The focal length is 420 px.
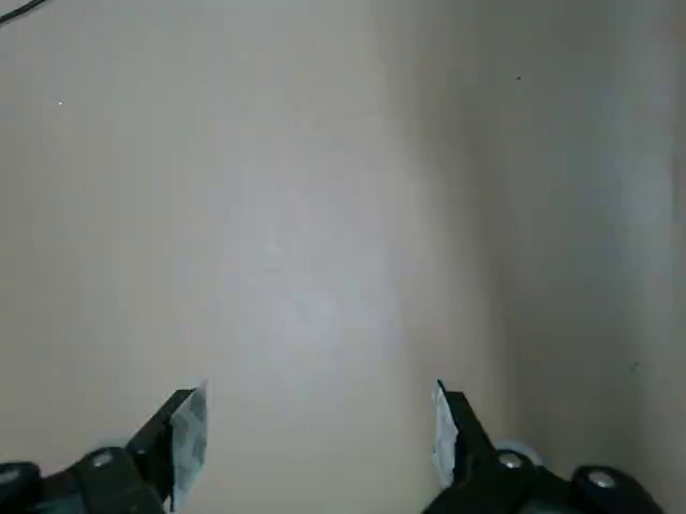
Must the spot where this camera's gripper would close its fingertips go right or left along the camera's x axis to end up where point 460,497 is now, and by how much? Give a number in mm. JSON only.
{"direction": "right", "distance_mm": 30}

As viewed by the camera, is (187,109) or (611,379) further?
(611,379)

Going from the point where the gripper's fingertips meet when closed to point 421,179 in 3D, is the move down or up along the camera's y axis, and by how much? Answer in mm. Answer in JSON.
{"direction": "up", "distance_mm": 151}

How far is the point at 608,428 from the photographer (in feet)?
1.838

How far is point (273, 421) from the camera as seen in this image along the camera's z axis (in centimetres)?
59.8

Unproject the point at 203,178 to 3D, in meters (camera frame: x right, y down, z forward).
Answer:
(-0.177, -0.106, 0.519)

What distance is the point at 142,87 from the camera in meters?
0.498

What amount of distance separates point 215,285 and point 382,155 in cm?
27.3

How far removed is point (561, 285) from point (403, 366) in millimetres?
226

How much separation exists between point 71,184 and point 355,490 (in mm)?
583

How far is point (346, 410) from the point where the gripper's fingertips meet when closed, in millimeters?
457

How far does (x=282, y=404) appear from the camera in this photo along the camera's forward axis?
0.590 metres

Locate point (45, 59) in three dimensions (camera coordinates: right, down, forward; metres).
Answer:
(-0.361, -0.246, 0.498)

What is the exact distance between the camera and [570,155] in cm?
48.0

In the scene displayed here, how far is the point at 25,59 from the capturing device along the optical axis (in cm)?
50.0

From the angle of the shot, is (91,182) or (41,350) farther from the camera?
(41,350)

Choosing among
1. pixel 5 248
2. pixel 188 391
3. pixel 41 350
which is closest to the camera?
pixel 188 391

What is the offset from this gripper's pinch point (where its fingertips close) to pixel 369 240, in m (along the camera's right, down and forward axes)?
(0.039, -0.079, 0.367)

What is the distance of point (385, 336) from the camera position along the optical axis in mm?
553

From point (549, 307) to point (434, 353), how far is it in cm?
15.7

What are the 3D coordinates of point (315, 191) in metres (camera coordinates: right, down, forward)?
(-0.036, -0.088, 0.513)

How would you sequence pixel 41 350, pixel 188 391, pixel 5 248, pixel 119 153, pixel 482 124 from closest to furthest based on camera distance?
1. pixel 188 391
2. pixel 482 124
3. pixel 119 153
4. pixel 5 248
5. pixel 41 350

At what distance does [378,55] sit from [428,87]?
0.067 m

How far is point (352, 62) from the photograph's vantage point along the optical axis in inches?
18.65

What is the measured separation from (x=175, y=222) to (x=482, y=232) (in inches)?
15.33

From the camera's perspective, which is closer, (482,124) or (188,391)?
(188,391)

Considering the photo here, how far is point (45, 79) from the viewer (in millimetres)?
504
